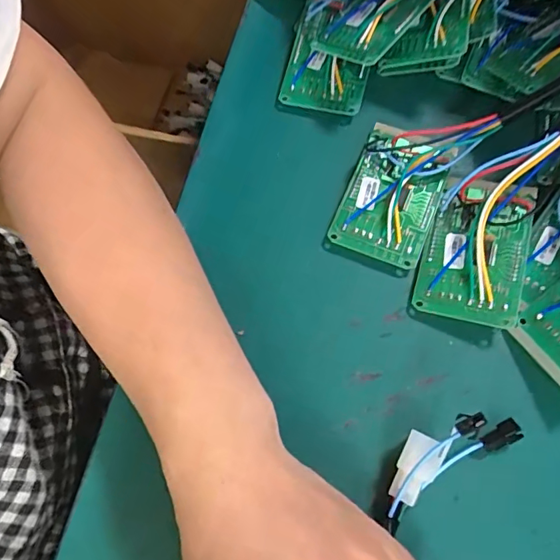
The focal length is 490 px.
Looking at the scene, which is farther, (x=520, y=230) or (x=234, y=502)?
(x=520, y=230)

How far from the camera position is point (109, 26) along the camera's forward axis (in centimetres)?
89.7

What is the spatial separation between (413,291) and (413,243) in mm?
26

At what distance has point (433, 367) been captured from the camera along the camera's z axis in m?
0.24

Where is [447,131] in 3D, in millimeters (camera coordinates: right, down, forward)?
(87, -78, 257)

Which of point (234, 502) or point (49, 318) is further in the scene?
point (49, 318)

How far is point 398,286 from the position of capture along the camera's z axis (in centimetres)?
25.5

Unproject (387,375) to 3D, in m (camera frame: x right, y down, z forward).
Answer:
(0.053, 0.047, 0.242)

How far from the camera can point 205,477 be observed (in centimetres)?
17.5

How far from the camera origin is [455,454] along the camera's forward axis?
8.86 inches

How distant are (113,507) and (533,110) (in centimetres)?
27.4

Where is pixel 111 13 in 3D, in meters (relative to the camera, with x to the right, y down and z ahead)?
(-0.302, -0.477, 0.878)

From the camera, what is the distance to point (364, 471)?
0.23m

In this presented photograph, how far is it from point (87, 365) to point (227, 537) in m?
0.20

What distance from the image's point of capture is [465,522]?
21.9 centimetres

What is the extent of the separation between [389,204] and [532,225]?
0.241 ft

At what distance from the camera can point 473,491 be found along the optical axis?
0.727ft

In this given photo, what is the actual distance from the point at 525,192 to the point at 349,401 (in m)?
0.14

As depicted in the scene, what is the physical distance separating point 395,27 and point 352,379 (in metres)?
0.20

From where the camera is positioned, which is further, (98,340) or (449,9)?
(449,9)

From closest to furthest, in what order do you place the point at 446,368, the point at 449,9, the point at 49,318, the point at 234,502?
1. the point at 234,502
2. the point at 446,368
3. the point at 449,9
4. the point at 49,318

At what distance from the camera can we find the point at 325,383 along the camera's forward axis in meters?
0.24

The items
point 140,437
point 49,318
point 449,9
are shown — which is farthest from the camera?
point 49,318
